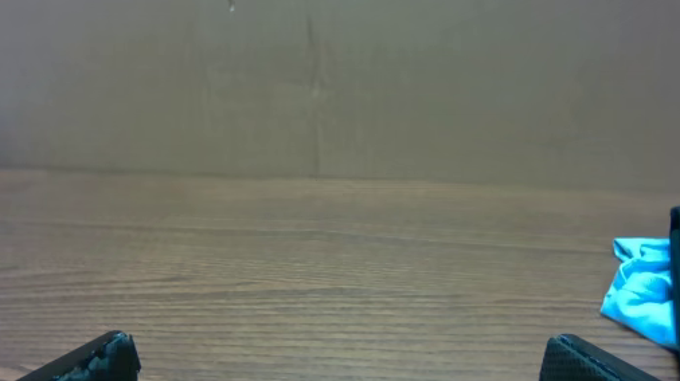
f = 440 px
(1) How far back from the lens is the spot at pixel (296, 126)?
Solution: 0.622 metres
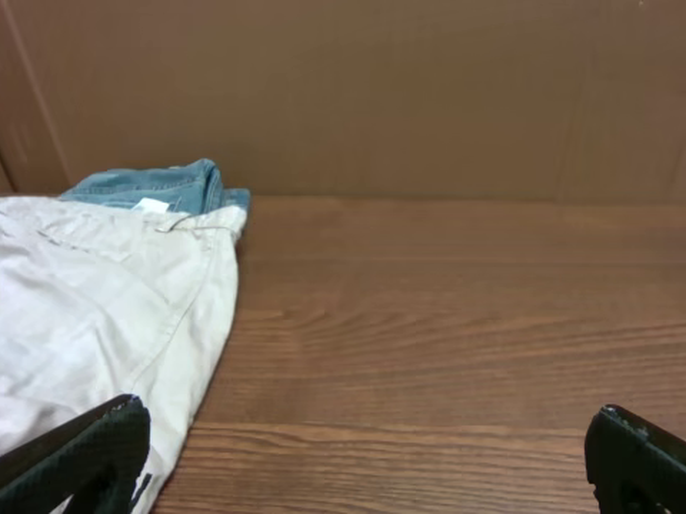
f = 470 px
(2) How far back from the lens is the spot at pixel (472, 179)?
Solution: 0.606 metres
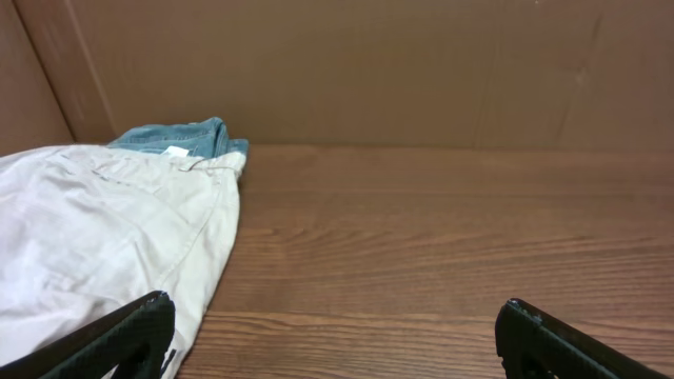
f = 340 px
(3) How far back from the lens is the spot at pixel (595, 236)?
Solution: 0.401 metres
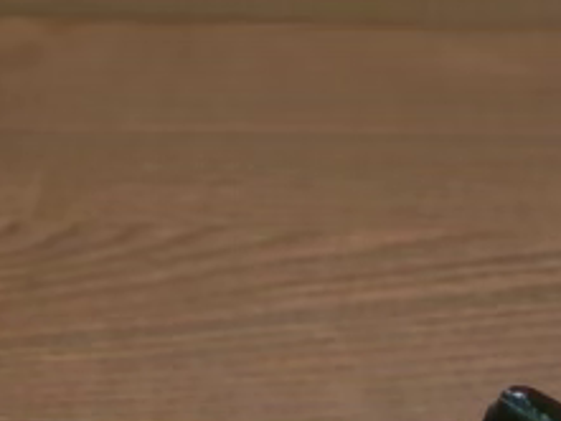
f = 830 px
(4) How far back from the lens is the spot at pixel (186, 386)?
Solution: 0.327 metres
